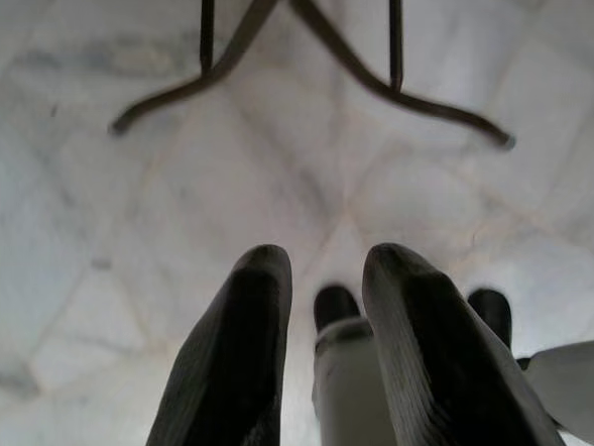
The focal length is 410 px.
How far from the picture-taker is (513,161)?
64.9 cm

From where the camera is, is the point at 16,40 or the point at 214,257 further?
the point at 16,40

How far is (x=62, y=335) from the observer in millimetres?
670

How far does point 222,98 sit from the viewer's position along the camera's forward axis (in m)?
0.69

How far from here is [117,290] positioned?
67.1cm

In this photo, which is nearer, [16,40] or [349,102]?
[349,102]

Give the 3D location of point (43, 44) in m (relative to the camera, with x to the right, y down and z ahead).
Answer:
(-0.494, -0.347, 0.802)

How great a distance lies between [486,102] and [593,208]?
23.5 cm

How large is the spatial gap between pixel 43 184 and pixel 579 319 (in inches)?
35.35

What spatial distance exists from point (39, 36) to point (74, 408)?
70.1cm

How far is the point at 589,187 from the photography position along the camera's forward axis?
64.1cm

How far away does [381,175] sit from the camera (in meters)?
0.66

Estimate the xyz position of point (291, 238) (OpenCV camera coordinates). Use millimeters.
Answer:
(-8, 25, 659)

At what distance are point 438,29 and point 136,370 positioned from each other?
74.8cm

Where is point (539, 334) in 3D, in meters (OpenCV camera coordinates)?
(0.373, 0.172, 0.623)

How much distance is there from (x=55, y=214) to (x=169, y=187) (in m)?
0.20

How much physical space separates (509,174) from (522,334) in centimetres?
25.1

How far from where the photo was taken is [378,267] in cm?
8.9

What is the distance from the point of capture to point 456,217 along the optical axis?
0.65 meters

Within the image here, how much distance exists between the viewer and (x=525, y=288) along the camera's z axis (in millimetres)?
630
